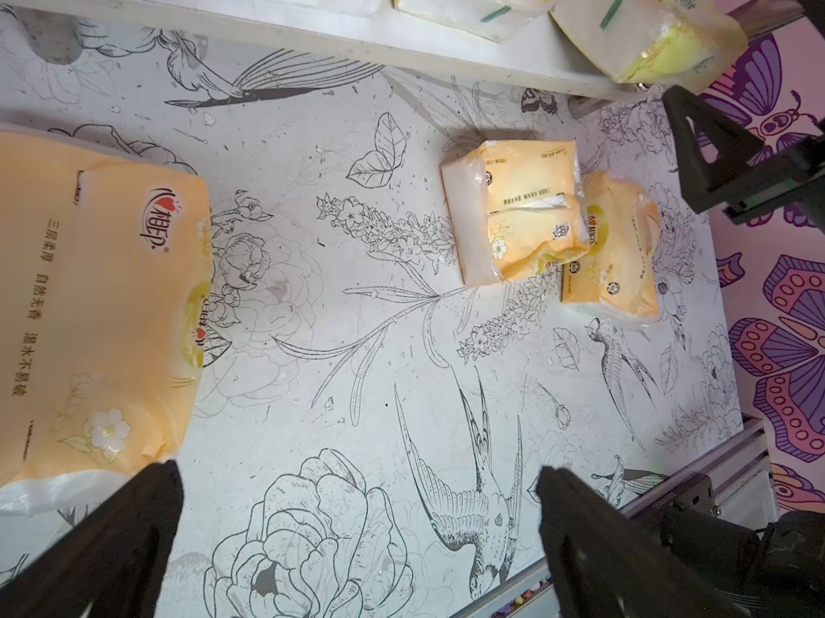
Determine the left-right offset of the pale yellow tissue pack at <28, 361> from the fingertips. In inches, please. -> Left 4.8 inches.
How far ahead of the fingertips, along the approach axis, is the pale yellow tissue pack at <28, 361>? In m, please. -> 0.050 metres.
